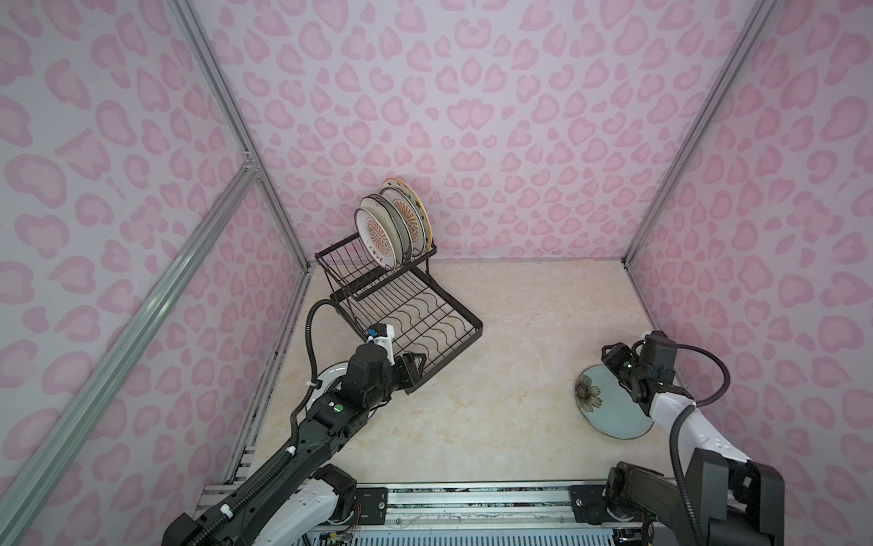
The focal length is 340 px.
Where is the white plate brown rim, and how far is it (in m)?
(370, 204), 0.835 m
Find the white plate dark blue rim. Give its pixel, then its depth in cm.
(398, 219), 82.3 cm
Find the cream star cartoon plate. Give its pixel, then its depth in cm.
(387, 184), 90.1 cm
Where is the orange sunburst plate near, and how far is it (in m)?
(373, 239), 0.959 m
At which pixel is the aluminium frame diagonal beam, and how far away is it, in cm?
(142, 307), 61.4 cm
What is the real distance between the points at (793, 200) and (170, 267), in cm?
125.6
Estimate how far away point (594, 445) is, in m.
0.835
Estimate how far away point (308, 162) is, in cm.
97.9
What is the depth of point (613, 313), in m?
1.088
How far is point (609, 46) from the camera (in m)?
0.775
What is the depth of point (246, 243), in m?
0.951
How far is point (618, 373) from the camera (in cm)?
79.8
